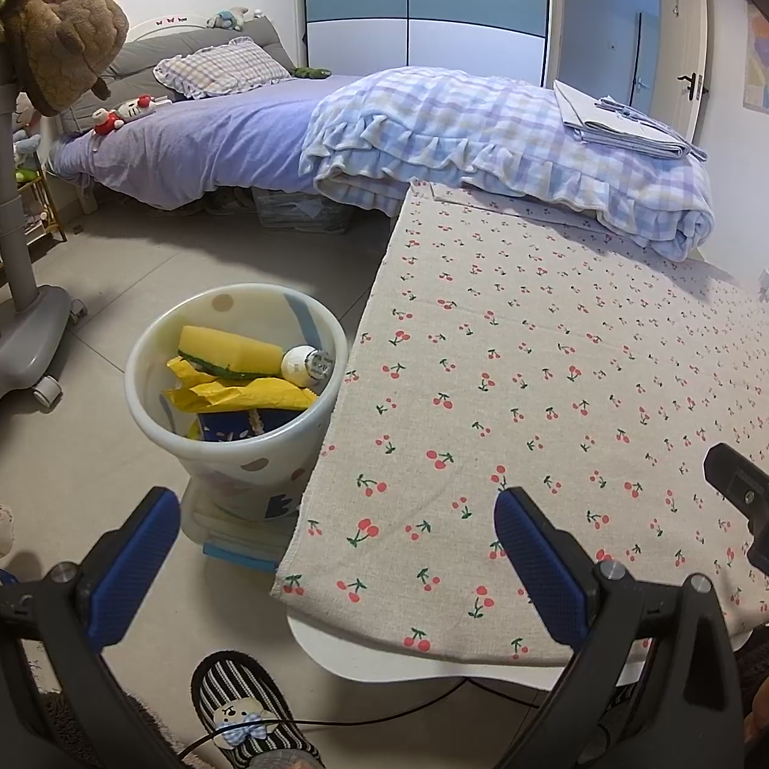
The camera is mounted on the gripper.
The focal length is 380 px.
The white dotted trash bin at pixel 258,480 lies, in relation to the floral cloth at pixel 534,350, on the left side of it in the image.
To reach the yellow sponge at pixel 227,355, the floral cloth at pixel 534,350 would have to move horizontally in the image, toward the left.
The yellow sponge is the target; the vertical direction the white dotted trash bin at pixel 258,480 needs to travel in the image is up.
